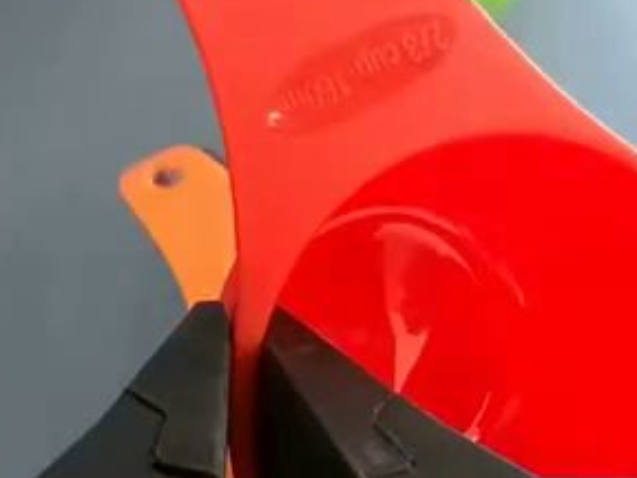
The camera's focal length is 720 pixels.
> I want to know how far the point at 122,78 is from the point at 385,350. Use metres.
Around 0.171 metres.
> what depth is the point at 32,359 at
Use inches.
Around 8.0 inches.
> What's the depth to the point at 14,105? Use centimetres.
Around 23.9 centimetres.
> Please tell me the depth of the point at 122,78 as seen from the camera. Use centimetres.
Around 25.4 centimetres.
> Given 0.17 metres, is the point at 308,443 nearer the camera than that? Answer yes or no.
Yes.
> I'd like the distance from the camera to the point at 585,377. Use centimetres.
Around 12.9 centimetres.
